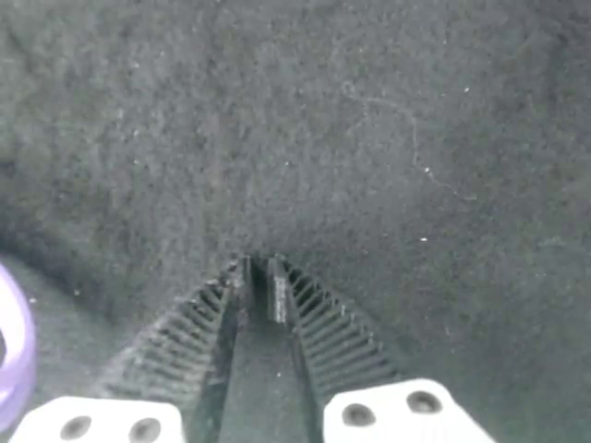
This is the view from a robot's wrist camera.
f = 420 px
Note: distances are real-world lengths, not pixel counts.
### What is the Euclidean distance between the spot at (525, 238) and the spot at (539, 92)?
Close to 1.8 inches.

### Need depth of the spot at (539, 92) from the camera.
About 5.0 inches.

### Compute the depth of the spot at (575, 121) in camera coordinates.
It's 5.1 inches away.

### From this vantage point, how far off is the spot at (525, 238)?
It's roughly 5.3 inches from the lens.

